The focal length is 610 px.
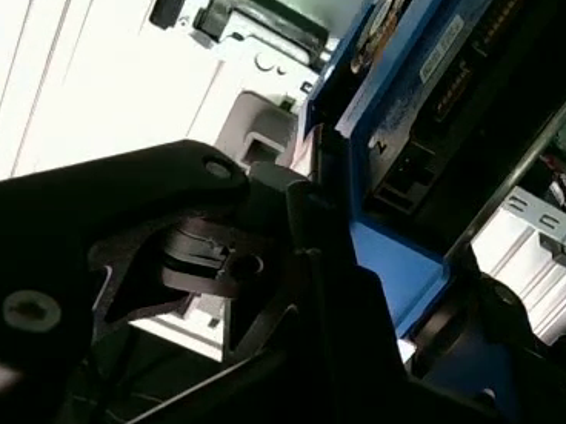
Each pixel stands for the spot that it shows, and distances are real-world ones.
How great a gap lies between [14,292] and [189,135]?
0.446 m

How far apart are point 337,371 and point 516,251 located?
50.0 cm

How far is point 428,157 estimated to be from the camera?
13.0cm

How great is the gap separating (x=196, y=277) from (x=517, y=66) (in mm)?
75

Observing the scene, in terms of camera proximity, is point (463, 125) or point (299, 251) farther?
point (463, 125)

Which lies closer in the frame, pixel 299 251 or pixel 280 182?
pixel 299 251

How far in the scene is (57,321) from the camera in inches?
2.80

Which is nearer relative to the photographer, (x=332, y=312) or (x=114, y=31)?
(x=332, y=312)

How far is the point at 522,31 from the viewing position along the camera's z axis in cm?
11.6

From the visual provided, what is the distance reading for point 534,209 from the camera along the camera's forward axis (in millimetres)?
319

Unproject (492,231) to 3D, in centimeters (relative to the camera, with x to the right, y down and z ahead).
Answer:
(18.6, 1.7, 52.6)

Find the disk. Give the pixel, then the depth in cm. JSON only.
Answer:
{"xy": [491, 37], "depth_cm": 11.9}

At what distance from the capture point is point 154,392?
5.792ft

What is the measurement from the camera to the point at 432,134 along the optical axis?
0.129 meters

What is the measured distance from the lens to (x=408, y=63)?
14.5 cm

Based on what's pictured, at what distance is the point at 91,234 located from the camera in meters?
0.085

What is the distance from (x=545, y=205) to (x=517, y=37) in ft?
0.736

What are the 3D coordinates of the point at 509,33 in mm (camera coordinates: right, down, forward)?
(45, -35, 117)
